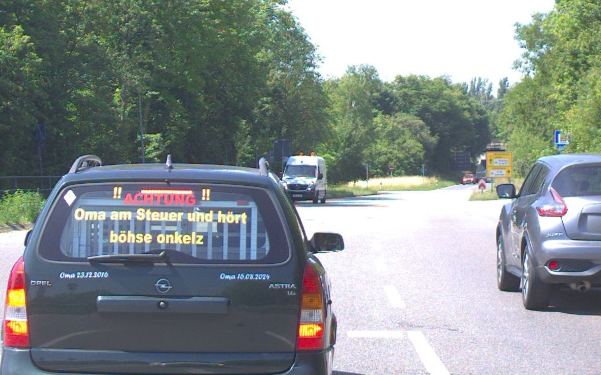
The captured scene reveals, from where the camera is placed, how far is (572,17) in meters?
68.6

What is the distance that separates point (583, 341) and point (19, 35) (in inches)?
2097

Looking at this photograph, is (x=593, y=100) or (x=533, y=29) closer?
(x=593, y=100)

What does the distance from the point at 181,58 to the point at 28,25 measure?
11.4 meters

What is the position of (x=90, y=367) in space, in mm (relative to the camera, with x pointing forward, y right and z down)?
(8038, -965, 821)

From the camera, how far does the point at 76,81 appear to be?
72.9 m

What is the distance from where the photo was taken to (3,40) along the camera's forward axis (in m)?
66.9

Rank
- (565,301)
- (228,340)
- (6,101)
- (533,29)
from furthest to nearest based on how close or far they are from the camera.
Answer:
(533,29)
(6,101)
(565,301)
(228,340)

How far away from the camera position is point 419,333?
15.2 m

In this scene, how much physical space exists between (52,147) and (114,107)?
6.31m

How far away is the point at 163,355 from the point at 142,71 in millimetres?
72462

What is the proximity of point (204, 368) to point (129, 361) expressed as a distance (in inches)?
13.7

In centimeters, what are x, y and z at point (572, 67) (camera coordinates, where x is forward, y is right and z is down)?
(6655, 1027, -451)

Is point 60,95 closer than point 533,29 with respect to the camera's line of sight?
Yes

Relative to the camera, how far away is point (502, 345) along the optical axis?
47.2 ft

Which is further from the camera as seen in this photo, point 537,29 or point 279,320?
point 537,29

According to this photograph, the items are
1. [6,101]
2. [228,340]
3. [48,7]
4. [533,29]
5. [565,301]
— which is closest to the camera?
[228,340]

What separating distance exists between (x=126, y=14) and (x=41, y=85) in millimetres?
11872

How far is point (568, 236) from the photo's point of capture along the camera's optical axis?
16.3m

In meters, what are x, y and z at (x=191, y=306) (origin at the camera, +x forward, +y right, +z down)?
(8.07, -0.50, 0.54)

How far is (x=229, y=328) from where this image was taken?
7.89m

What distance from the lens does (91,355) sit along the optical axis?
808 cm

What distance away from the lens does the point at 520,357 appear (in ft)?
44.4
